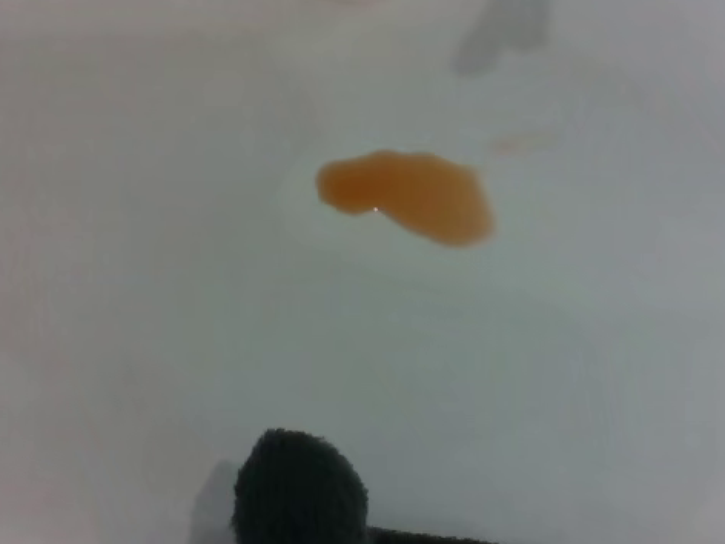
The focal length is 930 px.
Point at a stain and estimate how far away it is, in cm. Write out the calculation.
Location: (407, 195)
Edge pixels: (327, 164), (492, 217)
Size in the image = √((492 − 327)² + (217 − 164)²) = 173 px
Real size ≈ 5.4 cm
Distance = focal length × real size / size in the image = 930 × 5.4 / 173 = 29.0 cm
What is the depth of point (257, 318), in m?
0.258
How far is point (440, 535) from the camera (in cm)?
24.1
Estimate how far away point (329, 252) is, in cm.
27.3
